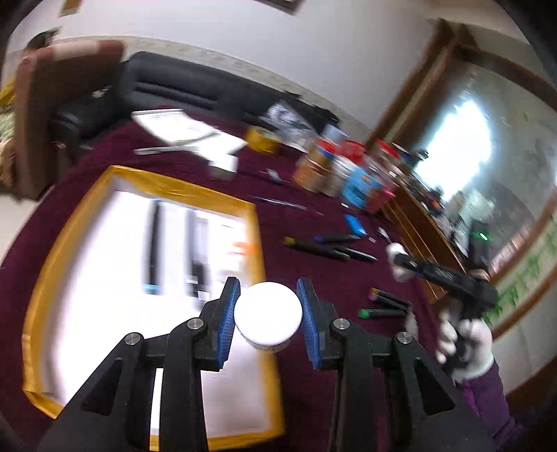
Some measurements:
What depth would a depth sensor at the camera report for point (425,126)? Report lengths in meters.
=> 1.21 m
From the camera's point of view, is point (351,122) or point (298,112) farther away?
=> Point (351,122)
Depth of point (297,300) from the viewer? Report lengths in meters.
=> 0.09 m
